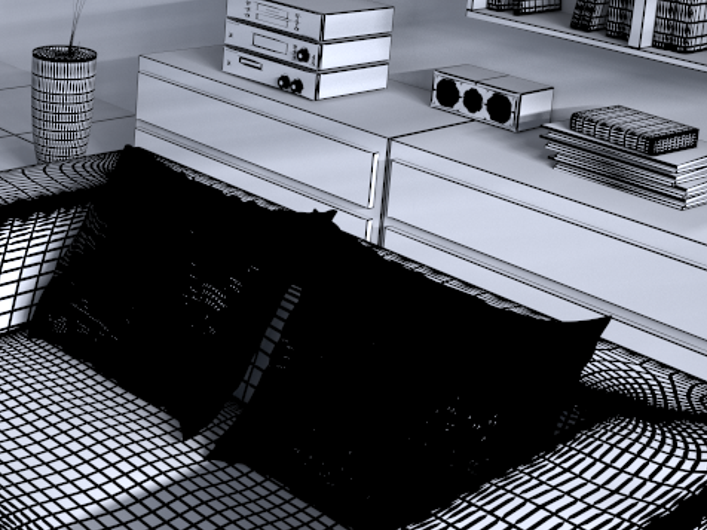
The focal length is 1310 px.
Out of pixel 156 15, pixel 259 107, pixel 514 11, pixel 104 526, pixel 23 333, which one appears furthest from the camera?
pixel 156 15

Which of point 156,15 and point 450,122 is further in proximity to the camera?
point 156,15

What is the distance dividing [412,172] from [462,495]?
6.27 feet

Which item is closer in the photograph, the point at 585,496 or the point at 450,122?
the point at 585,496

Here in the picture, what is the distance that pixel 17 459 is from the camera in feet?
7.22

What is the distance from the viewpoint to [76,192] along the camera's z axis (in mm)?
2711

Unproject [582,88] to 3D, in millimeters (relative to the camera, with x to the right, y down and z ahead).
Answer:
(674, -516, 3846)

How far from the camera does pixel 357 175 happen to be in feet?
12.3

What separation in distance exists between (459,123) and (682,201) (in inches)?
32.2

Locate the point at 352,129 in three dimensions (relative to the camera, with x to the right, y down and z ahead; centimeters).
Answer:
(0, -38, 375)

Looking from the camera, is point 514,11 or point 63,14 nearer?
point 514,11

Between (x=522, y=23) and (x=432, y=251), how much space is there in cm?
68

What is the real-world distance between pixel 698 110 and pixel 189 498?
2048 millimetres

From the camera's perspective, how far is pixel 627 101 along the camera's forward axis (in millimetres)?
3756

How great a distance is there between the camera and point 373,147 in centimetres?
371

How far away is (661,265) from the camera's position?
10.3 ft

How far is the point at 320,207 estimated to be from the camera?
3.88 m

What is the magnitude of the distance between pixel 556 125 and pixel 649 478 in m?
1.82

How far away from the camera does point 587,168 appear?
3.45 m

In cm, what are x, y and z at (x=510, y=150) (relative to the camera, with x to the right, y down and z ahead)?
(43, -32, 366)

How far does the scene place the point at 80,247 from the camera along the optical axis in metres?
2.55

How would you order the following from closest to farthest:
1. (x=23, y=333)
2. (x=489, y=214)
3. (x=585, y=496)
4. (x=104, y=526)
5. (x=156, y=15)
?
(x=585, y=496), (x=104, y=526), (x=23, y=333), (x=489, y=214), (x=156, y=15)

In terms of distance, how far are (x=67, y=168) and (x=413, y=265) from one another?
0.83m
